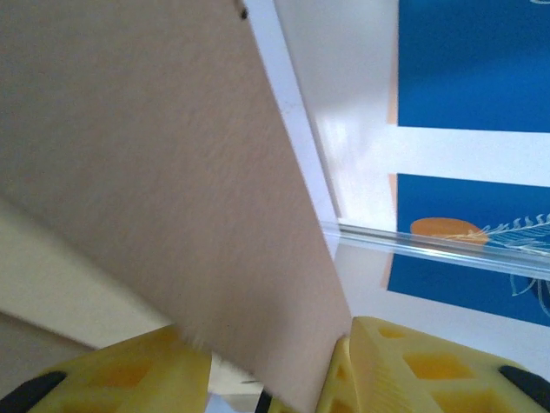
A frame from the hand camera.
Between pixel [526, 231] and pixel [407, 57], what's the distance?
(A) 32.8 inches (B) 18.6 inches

(B) 18.6 inches

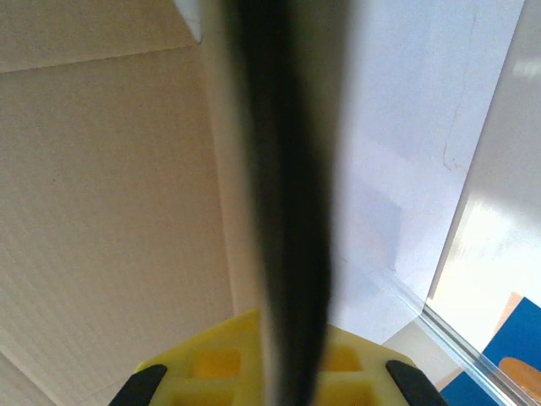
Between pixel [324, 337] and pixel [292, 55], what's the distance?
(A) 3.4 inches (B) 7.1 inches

(B) 7.1 inches

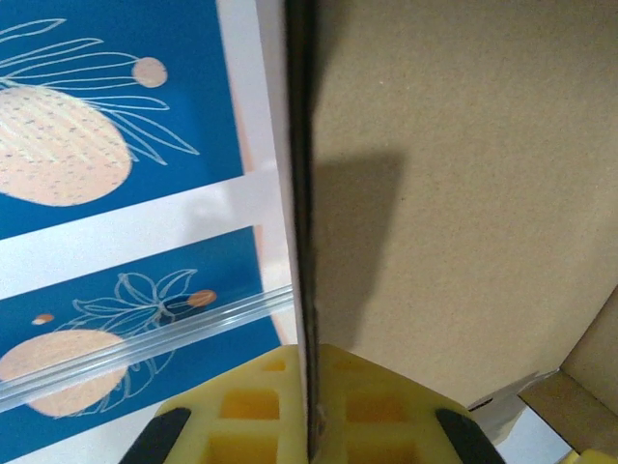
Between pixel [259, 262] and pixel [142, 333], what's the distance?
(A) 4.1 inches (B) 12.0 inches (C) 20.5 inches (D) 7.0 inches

(B) 12.0 inches

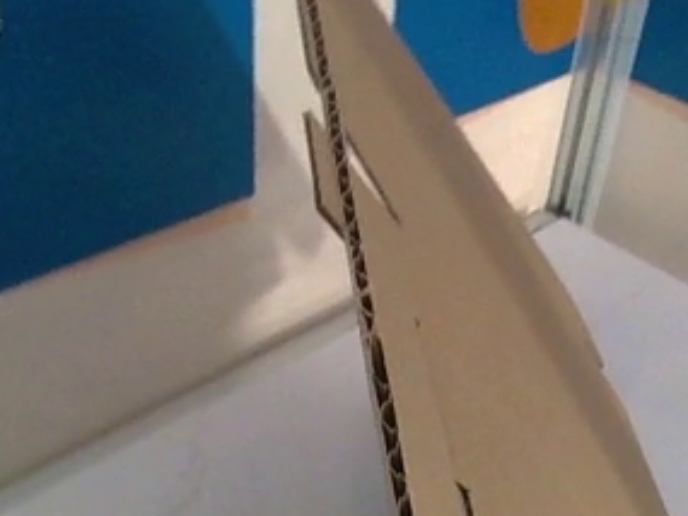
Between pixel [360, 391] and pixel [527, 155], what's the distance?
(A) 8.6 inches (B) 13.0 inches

(B) 13.0 inches

